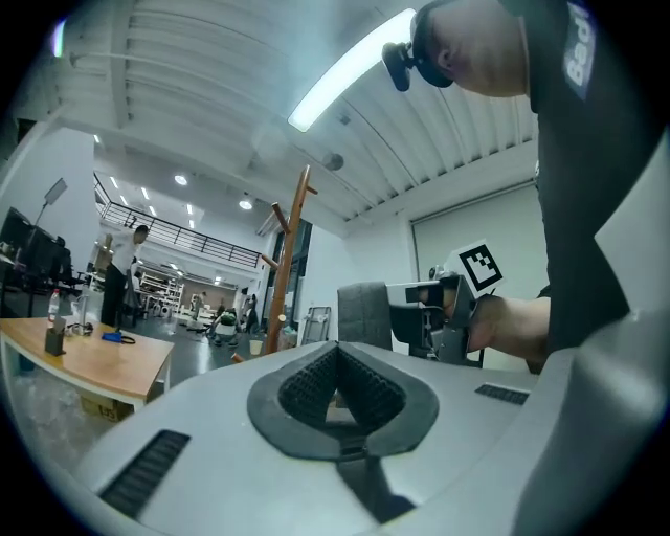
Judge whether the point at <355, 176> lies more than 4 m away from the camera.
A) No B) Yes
A) No
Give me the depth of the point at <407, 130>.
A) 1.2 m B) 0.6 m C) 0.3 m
A) 1.2 m
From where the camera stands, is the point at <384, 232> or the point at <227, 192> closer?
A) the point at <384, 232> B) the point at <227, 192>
A) the point at <384, 232>
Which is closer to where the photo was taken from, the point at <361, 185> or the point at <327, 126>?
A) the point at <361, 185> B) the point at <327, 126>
B) the point at <327, 126>
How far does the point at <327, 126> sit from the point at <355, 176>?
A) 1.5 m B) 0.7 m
B) 0.7 m
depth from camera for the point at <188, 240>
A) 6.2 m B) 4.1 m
B) 4.1 m
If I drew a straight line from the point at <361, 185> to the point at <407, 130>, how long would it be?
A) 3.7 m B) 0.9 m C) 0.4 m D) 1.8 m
B) 0.9 m
